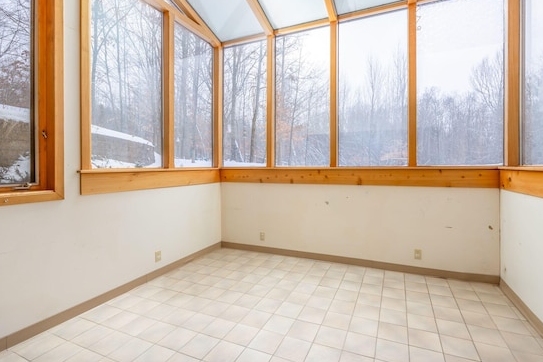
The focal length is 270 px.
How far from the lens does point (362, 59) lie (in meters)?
3.06

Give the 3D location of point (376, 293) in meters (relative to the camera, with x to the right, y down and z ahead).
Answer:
(0.96, 1.01, 2.42)

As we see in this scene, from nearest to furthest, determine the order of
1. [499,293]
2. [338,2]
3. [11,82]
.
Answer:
[11,82]
[499,293]
[338,2]

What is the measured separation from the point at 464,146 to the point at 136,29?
356 centimetres

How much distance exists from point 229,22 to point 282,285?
10.6 feet

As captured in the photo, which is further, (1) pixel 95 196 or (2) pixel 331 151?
(2) pixel 331 151

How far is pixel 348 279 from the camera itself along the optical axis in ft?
8.98

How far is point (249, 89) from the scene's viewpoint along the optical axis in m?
3.70

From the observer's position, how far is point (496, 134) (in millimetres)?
2522

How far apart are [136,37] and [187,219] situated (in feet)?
6.62

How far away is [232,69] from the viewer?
12.4 feet

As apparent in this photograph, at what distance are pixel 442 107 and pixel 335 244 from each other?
193 cm

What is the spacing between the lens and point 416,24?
2.76 metres

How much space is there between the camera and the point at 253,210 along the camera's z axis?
367cm

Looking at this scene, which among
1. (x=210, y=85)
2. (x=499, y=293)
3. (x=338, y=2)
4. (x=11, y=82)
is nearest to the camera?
(x=11, y=82)

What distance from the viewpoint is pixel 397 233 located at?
2864mm

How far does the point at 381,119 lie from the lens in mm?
2993

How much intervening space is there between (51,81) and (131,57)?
0.85 meters

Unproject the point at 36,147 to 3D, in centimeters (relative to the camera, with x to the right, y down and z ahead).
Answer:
(-168, -25, 205)

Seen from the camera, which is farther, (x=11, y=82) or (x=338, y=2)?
(x=338, y=2)

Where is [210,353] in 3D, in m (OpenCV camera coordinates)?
(-0.37, 1.06, 1.74)

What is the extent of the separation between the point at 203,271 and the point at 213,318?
3.21ft

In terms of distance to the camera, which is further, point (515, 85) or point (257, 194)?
point (257, 194)
